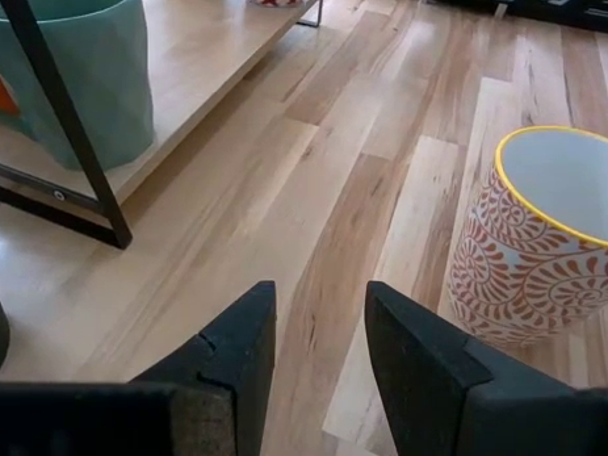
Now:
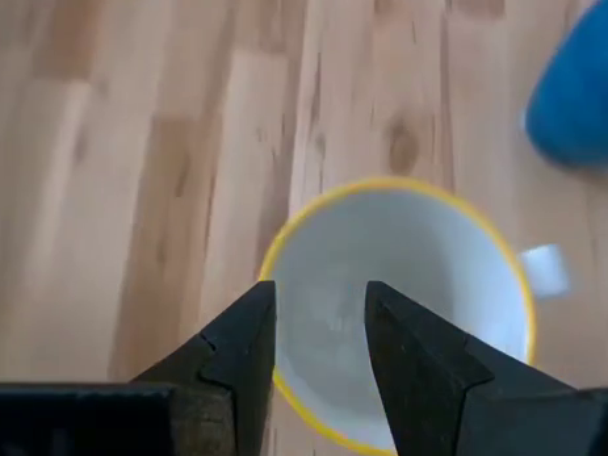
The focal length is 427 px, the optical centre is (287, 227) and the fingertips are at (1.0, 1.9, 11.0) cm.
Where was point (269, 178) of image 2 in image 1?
[440, 202]
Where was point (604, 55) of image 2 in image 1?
out of view
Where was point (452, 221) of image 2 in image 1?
out of view
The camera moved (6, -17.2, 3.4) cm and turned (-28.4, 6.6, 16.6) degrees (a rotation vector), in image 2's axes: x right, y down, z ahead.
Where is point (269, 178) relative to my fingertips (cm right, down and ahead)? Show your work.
Match in image 1: (440, 202)
Lens distortion: small
Without the rotation = (440, 202) rotated by (28.4, -6.6, -16.6) degrees = (361, -75)
Disparity in y = -75 − 178 = -253 px
Pixels from centre = -75 − 227 = -302 px
Depth = (focal length × move down − pixels from centre × move ahead) / disparity = (427 × (-17.2) − (-302) × 3.4) / (-253) = (-7344.4 − (-1026.8)) / (-253) = -6317.6 / (-253) = 25.0 cm
Right of the camera = (x − centre x) × depth / focal length = (269 − 287) × 25.0 / 427 = -1.1 cm
Down from the camera = (y − centre y) × depth / focal length = (178 − 227) × 25.0 / 427 = -2.9 cm
Offset = (right, down, depth) − fingertips = (-1.1, -2.9, 25.0) − (1.0, 1.9, 11.0) = (-2.1, -4.8, 14.0) cm
Would the fingertips close on that exact spot? no
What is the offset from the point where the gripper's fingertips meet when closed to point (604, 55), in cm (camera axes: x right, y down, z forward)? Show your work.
Match in image 1: out of view, so can't triangulate
Depth by eye ≈ 18.1 cm
Right of the camera ≈ 13.6 cm
Down from the camera ≈ -7.4 cm
Offset = (right, down, depth) − fingertips = (13.6, -7.4, 18.1) − (1.0, 1.9, 11.0) = (12.6, -9.3, 7.1) cm
Would the fingertips close on that exact spot? no
